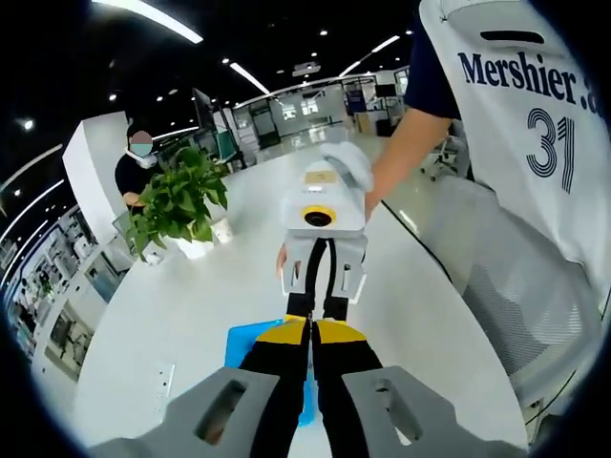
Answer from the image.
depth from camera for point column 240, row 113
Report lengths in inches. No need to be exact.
186
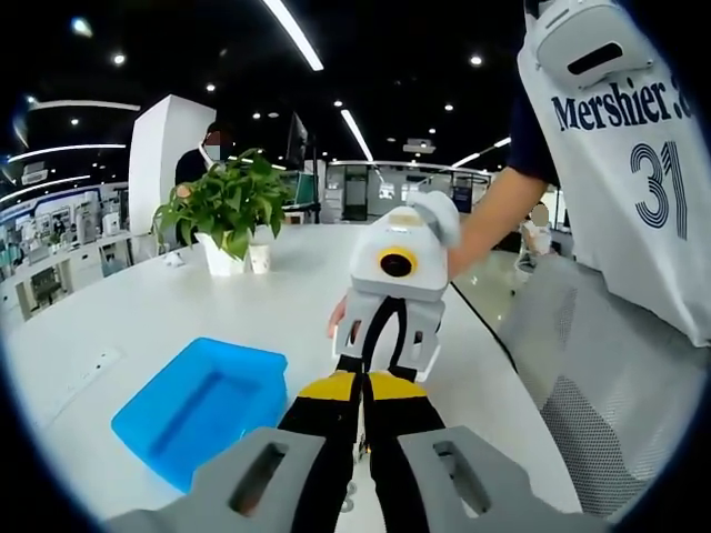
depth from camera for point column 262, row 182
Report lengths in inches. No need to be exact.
22
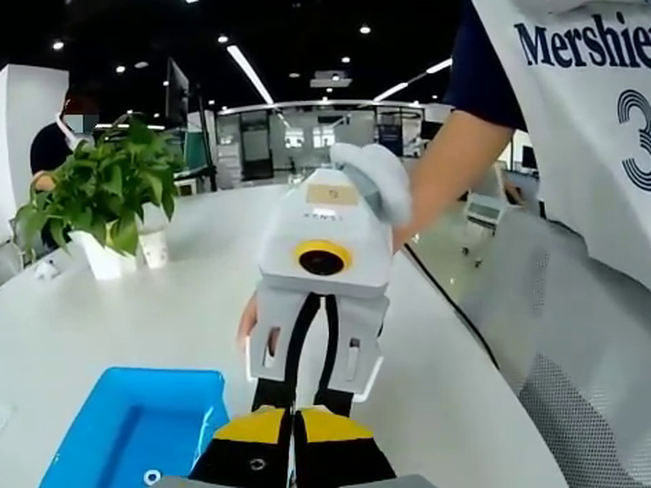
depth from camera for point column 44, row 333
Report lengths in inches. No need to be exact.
12
